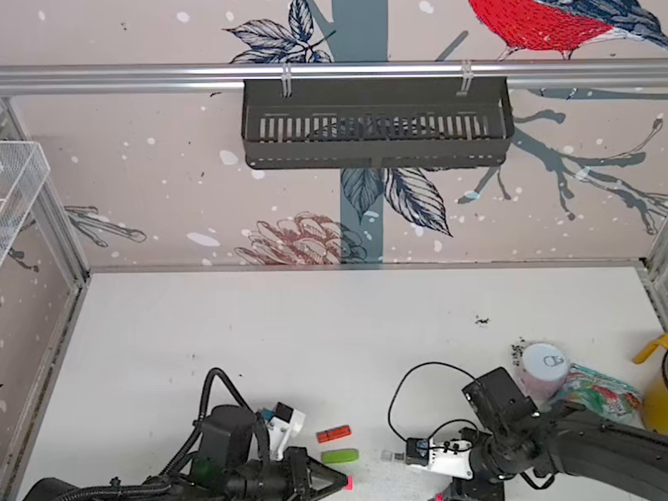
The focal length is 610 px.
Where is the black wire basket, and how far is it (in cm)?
(386, 121), 107.7 cm
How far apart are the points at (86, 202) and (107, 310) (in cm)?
21.3
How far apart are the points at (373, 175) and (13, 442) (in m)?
0.788
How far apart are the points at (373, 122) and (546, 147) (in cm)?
31.3
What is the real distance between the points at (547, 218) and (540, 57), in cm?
33.9
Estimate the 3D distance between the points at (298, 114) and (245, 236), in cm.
33.4
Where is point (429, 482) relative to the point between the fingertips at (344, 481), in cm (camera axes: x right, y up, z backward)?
13.2, -2.2, -7.8
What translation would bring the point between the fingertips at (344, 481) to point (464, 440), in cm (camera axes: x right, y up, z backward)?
16.8, 6.1, 1.7
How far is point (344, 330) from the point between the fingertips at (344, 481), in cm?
36.4
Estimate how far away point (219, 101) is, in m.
1.006
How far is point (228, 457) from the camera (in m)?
0.738
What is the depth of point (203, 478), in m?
0.728
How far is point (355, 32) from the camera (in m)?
0.932
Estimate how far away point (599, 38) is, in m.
0.932
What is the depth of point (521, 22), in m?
0.919
